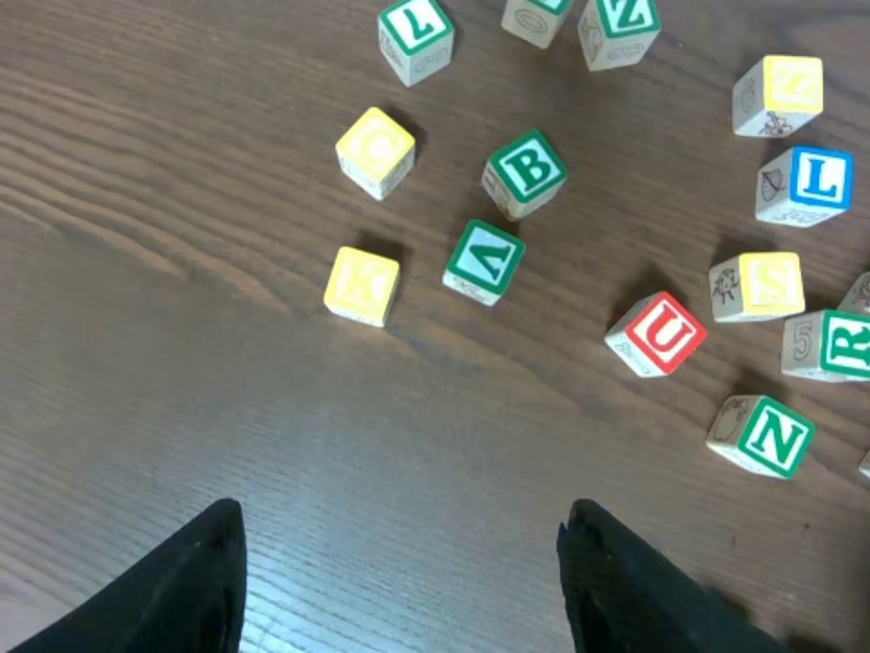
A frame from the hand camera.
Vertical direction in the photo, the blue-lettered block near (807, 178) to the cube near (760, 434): down.
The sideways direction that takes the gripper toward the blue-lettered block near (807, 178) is right.
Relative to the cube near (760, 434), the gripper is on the left.
